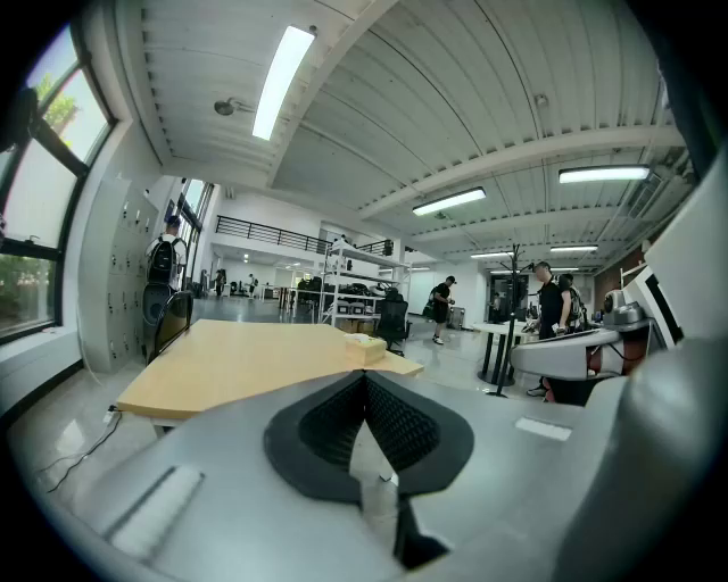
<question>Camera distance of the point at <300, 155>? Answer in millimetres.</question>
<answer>1955 mm</answer>
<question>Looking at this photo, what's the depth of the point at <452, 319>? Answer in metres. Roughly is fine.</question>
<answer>5.69 m</answer>
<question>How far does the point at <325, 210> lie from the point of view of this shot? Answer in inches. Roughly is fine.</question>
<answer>125 in</answer>
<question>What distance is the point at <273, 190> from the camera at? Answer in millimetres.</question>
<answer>2497 mm</answer>
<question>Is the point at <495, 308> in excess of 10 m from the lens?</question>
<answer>no</answer>
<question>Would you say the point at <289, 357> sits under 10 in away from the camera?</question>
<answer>no</answer>
